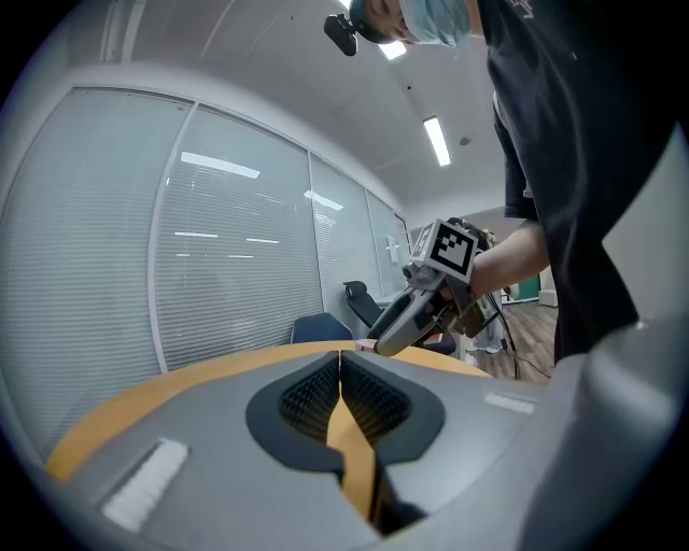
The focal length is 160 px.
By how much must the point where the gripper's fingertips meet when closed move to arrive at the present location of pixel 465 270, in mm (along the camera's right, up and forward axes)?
(138, 55, 54)

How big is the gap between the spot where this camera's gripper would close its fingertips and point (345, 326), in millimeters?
1099

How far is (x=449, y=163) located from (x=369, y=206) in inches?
67.14

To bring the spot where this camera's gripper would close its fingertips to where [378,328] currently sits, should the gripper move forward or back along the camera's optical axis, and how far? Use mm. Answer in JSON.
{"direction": "forward", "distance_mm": 137}

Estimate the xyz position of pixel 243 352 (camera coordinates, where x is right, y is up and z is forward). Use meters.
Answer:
(-0.442, -0.366, 0.631)

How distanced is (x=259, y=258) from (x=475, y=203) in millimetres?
4110

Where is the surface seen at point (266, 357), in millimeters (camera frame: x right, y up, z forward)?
(-299, -345, 576)

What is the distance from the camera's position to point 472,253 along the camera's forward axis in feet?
0.545

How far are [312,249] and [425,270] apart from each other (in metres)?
1.171

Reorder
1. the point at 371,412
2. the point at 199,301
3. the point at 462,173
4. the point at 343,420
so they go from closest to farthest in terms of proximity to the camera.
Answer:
the point at 371,412
the point at 343,420
the point at 199,301
the point at 462,173

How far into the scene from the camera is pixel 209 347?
0.658 metres

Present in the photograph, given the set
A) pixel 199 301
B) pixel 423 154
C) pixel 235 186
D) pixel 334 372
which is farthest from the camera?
pixel 423 154

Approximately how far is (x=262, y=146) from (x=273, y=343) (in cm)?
146.5

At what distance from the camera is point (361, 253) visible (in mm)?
1852

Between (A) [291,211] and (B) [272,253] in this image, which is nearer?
(B) [272,253]

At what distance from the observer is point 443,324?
201 mm

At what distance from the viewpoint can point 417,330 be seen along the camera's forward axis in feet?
0.565

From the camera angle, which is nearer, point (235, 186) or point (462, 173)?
point (235, 186)

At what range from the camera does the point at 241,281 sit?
0.854m

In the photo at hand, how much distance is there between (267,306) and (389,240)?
216.7 centimetres

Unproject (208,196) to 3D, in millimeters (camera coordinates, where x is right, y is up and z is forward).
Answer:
(-766, 439, 733)

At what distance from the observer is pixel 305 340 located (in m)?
0.957

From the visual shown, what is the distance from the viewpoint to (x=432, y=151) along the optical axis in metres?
2.192

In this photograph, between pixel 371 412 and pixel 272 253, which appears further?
pixel 272 253

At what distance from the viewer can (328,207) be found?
1.531m

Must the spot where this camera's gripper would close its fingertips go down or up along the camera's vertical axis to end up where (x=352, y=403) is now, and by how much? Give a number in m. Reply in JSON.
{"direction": "down", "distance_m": 0.033}

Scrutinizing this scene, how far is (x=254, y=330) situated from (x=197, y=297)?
36.9 centimetres
